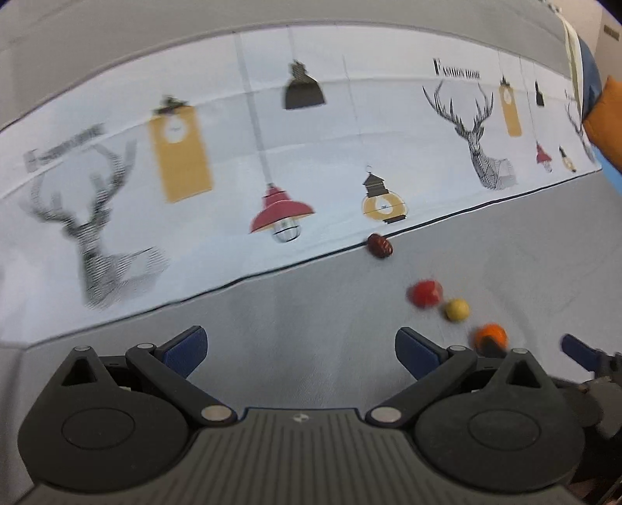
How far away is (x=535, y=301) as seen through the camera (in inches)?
11.50

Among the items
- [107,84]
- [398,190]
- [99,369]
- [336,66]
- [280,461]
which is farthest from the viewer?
[398,190]

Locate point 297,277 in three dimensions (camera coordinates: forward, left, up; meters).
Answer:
(0.320, 0.006, -0.020)

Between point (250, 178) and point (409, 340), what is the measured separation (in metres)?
0.292

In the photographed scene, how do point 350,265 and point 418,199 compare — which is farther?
point 418,199

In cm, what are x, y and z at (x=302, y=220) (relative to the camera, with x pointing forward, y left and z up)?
(35.7, 0.1, 4.8)

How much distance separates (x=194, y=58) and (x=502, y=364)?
1.309 ft

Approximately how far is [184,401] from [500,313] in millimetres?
354

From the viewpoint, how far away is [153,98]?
280 mm

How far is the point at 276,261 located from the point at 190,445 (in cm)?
28.7

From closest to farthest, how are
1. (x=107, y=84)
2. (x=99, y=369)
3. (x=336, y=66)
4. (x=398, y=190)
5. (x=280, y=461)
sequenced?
(x=280, y=461)
(x=99, y=369)
(x=107, y=84)
(x=336, y=66)
(x=398, y=190)

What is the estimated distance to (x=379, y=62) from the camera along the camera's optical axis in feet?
1.121

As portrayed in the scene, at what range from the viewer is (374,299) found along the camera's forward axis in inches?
11.96

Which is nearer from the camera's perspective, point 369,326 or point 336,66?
point 369,326

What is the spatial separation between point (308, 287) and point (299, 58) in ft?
0.968

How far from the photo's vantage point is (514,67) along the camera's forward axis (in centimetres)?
40.3

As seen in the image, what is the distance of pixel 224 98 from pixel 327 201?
190 millimetres

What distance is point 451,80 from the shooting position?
15.00 inches

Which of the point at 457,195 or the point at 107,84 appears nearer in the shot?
the point at 107,84

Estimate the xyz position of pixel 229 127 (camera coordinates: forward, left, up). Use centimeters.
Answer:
(32.5, 9.0, 16.4)

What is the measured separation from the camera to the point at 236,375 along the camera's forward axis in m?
0.256

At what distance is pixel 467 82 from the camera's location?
390 millimetres

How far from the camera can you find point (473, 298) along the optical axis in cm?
30.1
